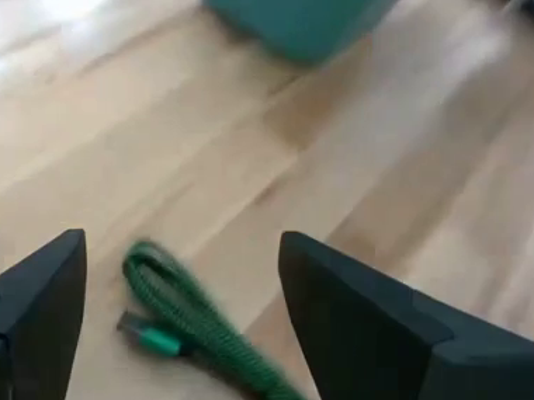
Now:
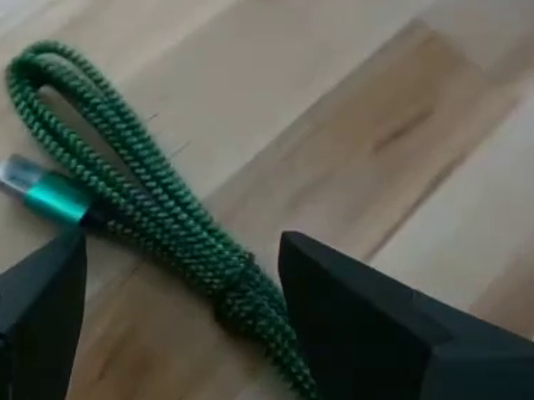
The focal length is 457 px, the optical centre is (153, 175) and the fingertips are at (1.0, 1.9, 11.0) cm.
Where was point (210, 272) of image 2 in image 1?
[256, 379]
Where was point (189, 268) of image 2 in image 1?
[243, 378]
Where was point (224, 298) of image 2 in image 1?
[265, 395]
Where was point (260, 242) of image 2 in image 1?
[284, 358]
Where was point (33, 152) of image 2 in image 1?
[138, 307]
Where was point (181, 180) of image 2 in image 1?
[229, 320]
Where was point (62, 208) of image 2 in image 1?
[165, 344]
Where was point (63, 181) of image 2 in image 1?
[164, 326]
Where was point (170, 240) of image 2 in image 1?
[230, 361]
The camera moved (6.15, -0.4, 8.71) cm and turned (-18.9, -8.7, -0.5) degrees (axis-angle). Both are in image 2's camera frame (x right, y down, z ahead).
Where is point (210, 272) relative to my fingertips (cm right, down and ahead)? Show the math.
Match in image 1: (256, 379)
Lens distortion: small
With the camera's turn undone = (256, 379) rotated by (18.9, 8.7, 0.5) degrees = (319, 222)
Disparity in x = 319 - 210 = 109 px
Pixels from centre = 319 - 153 = 166 px
Depth = (focal length · move right - pixels from centre · move ahead) / disparity = (457 · 6.15 - 166 · 8.71) / 109 = (2810.55 - 1445.86) / 109 = 1364.69 / 109 = 12.5 cm
Right of the camera = (x - centre x) · depth / focal length = (210 - 153) · 12.5 / 457 = 1.6 cm
Down from the camera = (y - centre y) · depth / focal length = (272 - 175) · 12.5 / 457 = 2.7 cm
Offset = (right, down, depth) - fingertips = (1.6, 2.7, 12.5) - (1.0, 1.9, 11.0) = (0.6, 0.8, 1.5) cm
Between the fingers? maybe
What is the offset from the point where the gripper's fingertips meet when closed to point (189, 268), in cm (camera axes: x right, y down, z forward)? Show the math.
Match in image 1: (243, 378)
Lens distortion: small
With the camera's turn undone = (243, 378) rotated by (18.9, 8.7, 0.5) degrees = (306, 221)
Disparity in x = 306 - 189 = 117 px
Pixels from centre = 306 - 153 = 153 px
Depth = (focal length · move right - pixels from centre · move ahead) / disparity = (457 · 6.15 - 153 · 8.71) / 117 = (2810.55 - 1332.63) / 117 = 1477.92 / 117 = 12.6 cm
Right of the camera = (x - centre x) · depth / focal length = (189 - 153) · 12.6 / 457 = 1.0 cm
Down from the camera = (y - centre y) · depth / focal length = (268 - 175) · 12.6 / 457 = 2.6 cm
Offset = (right, down, depth) - fingertips = (1.0, 2.6, 12.6) - (1.0, 1.9, 11.0) = (0.0, 0.7, 1.6) cm
Between the fingers? maybe
